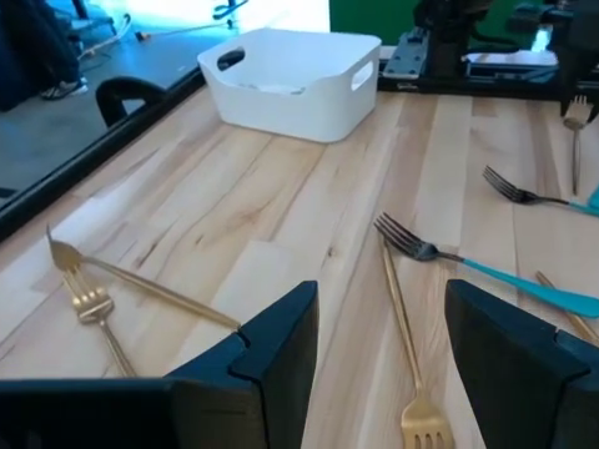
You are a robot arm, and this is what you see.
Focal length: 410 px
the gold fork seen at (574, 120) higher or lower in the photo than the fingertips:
higher
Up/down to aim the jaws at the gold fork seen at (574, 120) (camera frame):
up
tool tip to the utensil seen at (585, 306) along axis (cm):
14.3
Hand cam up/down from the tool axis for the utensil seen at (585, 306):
down
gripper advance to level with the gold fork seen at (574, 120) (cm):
33.8
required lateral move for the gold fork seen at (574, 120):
right
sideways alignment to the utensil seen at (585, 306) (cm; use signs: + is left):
-15.4
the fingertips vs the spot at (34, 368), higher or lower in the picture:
higher
